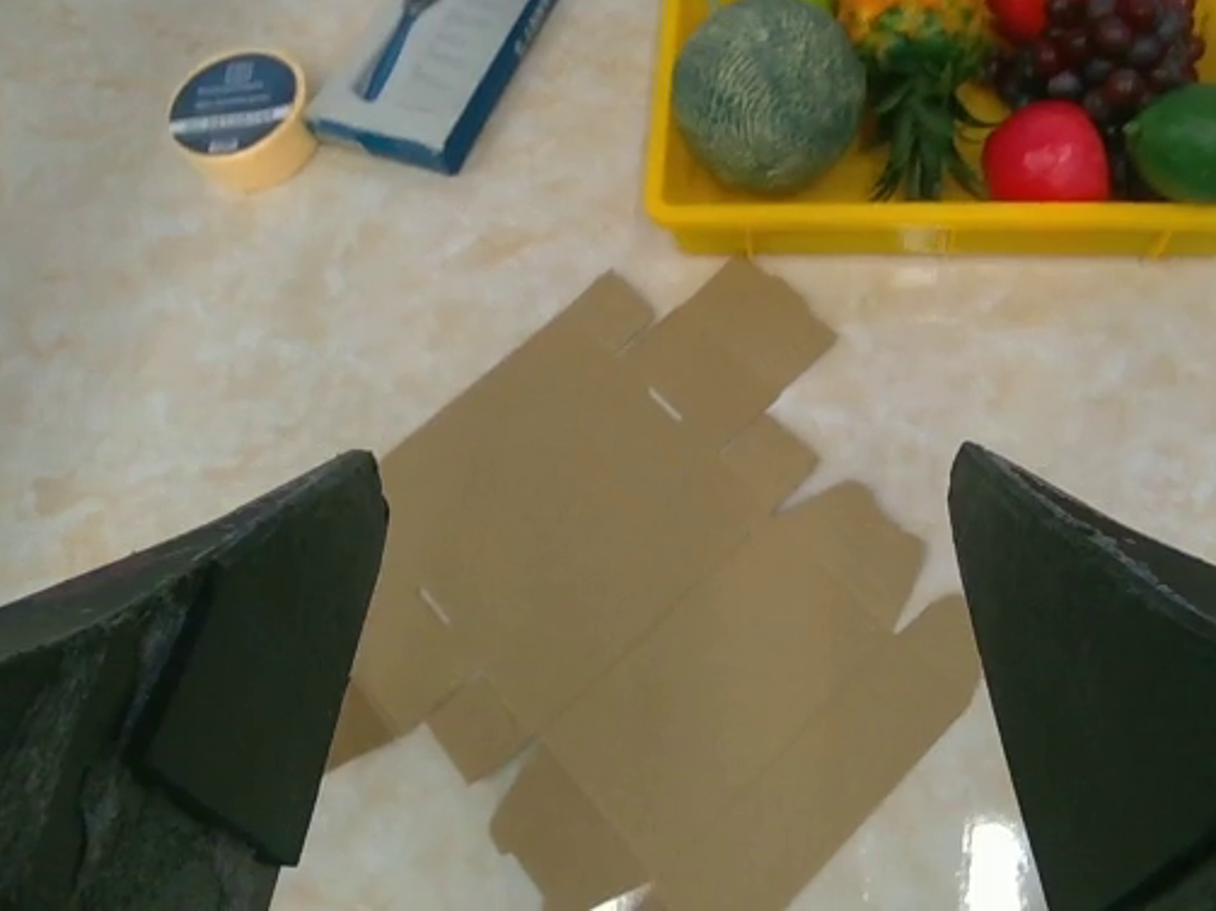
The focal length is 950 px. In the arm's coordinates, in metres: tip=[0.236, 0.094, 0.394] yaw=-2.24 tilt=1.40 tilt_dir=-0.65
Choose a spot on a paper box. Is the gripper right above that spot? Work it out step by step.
Paper box: pixel (608, 598)
Going straight down, the gripper lands at: (747, 754)
Offset right in the image: about -0.075 m
Offset up in the image: about 0.081 m
Image right, in the arm's axes = (cos(yaw), sin(yaw)) = (cos(-2.24), sin(-2.24)) = (-0.620, -0.784)
Image up, in the arm's axes = (-sin(yaw), cos(yaw)) = (0.784, -0.620)
Move = offset right * image right + offset up * image up = -0.075 * (-0.620, -0.784) + 0.081 * (0.784, -0.620) = (0.110, 0.009) m
Goal = tip + move = (0.236, 0.094) + (0.110, 0.009) = (0.346, 0.103) m
Distance to move = sqrt(0.110^2 + 0.009^2) = 0.110 m
Lined up (within 0.02 m)? 0.110 >= 0.02, so no
